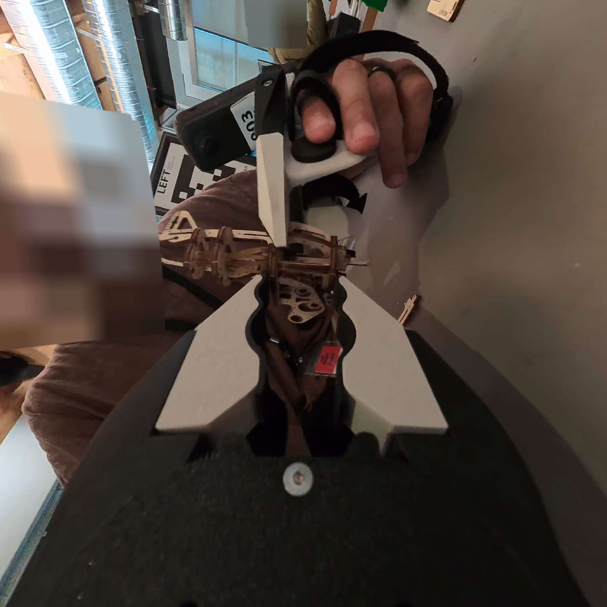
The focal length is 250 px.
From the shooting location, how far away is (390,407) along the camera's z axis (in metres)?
0.067

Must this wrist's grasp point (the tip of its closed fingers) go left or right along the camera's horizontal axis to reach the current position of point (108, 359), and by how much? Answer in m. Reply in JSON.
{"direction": "left", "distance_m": 0.257}

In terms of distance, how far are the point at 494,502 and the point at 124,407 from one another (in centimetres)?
8.7

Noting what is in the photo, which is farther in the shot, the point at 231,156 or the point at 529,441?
the point at 231,156

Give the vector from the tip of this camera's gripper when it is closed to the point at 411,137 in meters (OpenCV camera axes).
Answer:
(0.074, -0.098, 0.021)

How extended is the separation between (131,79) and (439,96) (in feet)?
13.336

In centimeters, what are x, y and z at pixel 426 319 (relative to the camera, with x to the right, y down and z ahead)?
(7.6, 1.0, 15.7)

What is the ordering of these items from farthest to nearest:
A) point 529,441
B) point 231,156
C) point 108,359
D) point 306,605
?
point 108,359
point 231,156
point 529,441
point 306,605

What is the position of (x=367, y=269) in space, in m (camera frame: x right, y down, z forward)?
(0.071, -0.037, 0.282)

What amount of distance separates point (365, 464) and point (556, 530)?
7.3 centimetres

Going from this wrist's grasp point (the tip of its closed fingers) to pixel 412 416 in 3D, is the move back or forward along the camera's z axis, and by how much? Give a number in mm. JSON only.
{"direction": "back", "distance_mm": 87}

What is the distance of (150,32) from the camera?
349.7 centimetres

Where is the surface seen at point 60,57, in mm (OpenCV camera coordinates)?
(-1993, -2024, 2092)

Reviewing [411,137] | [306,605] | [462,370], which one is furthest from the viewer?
[411,137]

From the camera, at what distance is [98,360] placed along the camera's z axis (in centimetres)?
33.2

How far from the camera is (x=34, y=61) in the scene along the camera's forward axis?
2076mm

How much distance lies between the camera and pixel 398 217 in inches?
9.03

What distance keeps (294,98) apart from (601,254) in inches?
6.43

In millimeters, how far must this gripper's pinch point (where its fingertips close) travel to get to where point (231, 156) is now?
155

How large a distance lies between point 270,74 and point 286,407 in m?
0.360

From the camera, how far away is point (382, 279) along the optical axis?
0.234 meters

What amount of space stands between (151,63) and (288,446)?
17.891 ft

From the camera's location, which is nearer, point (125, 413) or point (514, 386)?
point (125, 413)

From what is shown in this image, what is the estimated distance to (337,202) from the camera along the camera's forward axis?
202mm

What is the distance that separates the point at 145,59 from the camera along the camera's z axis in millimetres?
3585

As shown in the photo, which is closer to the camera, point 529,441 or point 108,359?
point 529,441

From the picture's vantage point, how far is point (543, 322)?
90 millimetres
